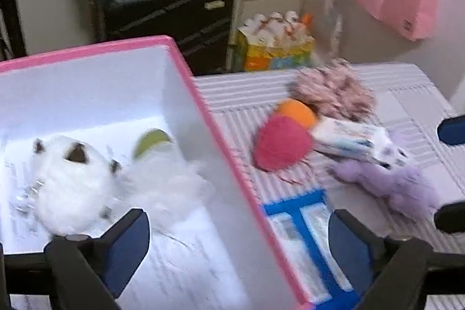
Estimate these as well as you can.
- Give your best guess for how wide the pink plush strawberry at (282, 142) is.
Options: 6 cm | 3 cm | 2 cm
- 6 cm
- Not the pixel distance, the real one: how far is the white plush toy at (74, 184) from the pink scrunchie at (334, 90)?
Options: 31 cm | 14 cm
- 31 cm
